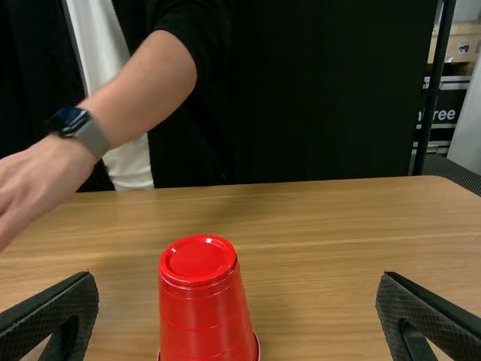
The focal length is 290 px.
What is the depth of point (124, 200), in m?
0.60
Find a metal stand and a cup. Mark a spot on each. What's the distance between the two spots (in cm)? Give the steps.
Metal stand: at (443, 33), depth ≈ 72.2 cm
Cup: at (206, 326), depth ≈ 21.7 cm
Gap in the image plane ≈ 72.5 cm
Depth gap = 72.2 − 21.7 = 50.5 cm
Distance = √(gap in the image plane² + depth gap²) = √(72.5² + 50.5²) = 88.4 cm
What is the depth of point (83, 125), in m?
0.31
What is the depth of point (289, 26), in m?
0.60
